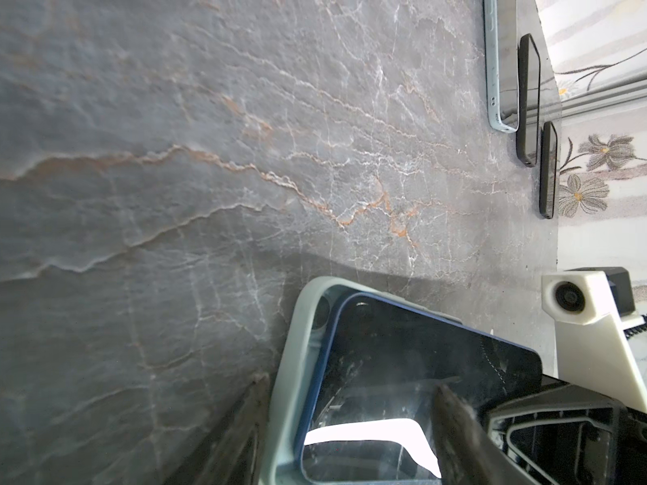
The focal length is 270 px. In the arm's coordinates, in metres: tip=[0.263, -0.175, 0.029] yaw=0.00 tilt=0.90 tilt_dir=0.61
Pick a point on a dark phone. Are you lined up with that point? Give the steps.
Dark phone: at (527, 135)
Going straight down, the gripper lands at: (322, 384)
Error right in the image ≈ 0.348 m
Error up in the image ≈ 0.177 m
Image right, in the arm's axes = (cos(yaw), sin(yaw)) = (cos(0.00), sin(0.00)) = (1.000, 0.000)
Image up, in the arm's axes = (-sin(yaw), cos(yaw)) = (0.000, 1.000)
Move = error right × image right + error up × image up = 0.348 × (1.000, 0.000) + 0.177 × (0.000, 1.000) = (0.348, 0.177) m
New position = tip + move = (0.263, -0.175) + (0.348, 0.177) = (0.611, 0.002) m
Length of the move = √(0.348² + 0.177²) = 0.390 m
Lined up (within 0.02 m)? 0.390 ≥ 0.02, so no
